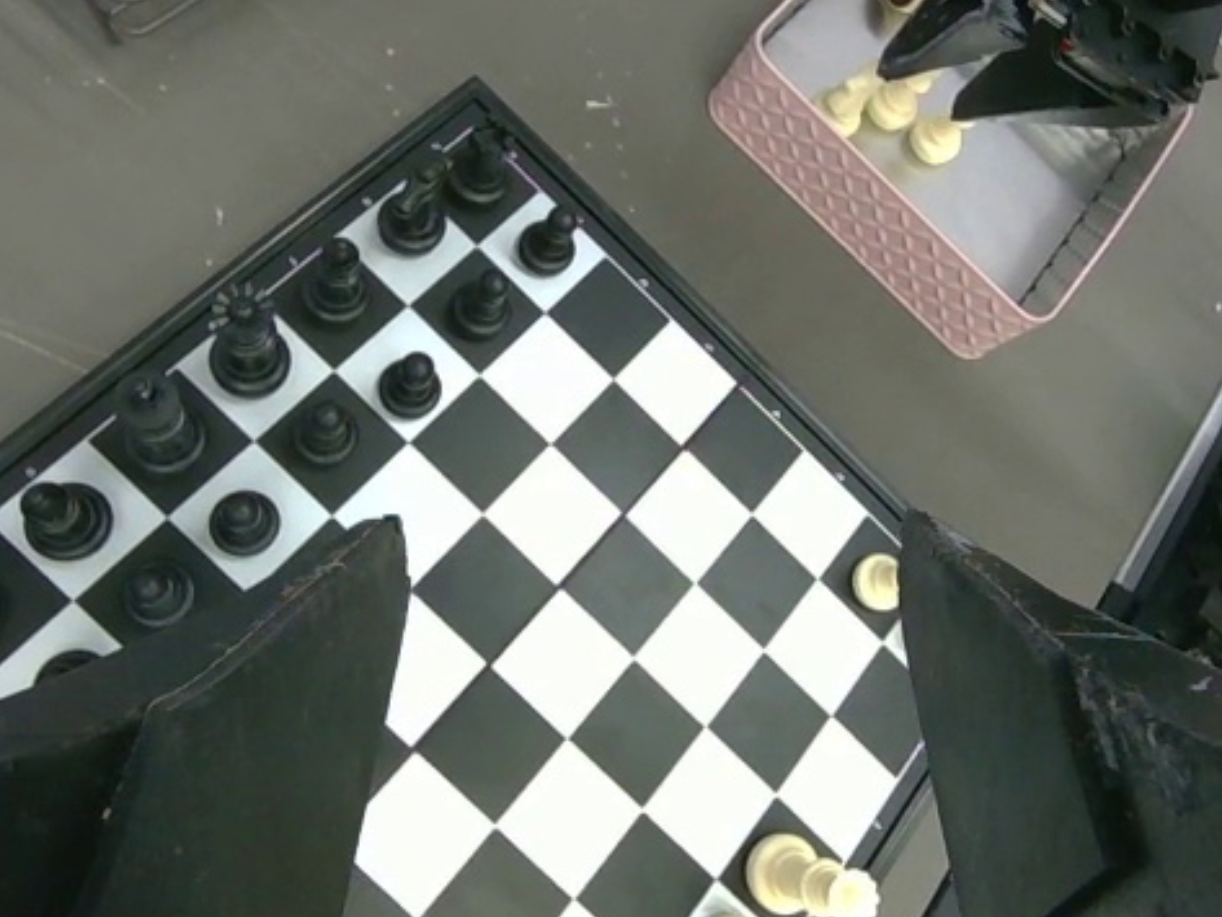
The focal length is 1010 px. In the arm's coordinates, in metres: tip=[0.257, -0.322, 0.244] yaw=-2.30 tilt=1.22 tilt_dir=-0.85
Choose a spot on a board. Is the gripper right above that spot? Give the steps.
Board: at (647, 683)
Where the gripper would land: (462, 660)
Offset right in the image ≈ 0.065 m
Offset up in the image ≈ -0.006 m
Image right, in the arm's axes = (cos(yaw), sin(yaw)) = (cos(-2.30), sin(-2.30)) = (-0.666, -0.746)
Image up, in the arm's axes = (-sin(yaw), cos(yaw)) = (0.746, -0.666)
Move = offset right × image right + offset up × image up = 0.065 × (-0.666, -0.746) + (-0.006) × (0.746, -0.666) = (-0.048, -0.044) m
New position = tip + move = (0.257, -0.322) + (-0.048, -0.044) = (0.209, -0.366) m
Length of the move = √((-0.048)² + (-0.044)²) = 0.065 m
Lined up (within 0.02 m)? 0.065 ≥ 0.02, so no
